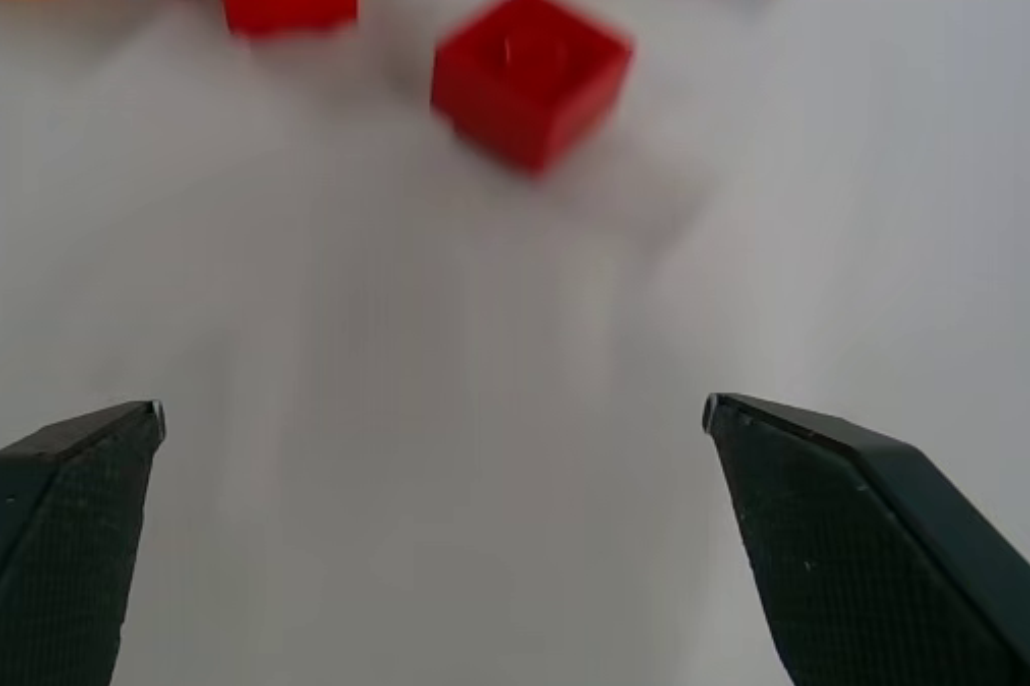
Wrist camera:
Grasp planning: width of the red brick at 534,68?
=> 40 millimeters
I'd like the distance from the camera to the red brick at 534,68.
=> 182 millimeters
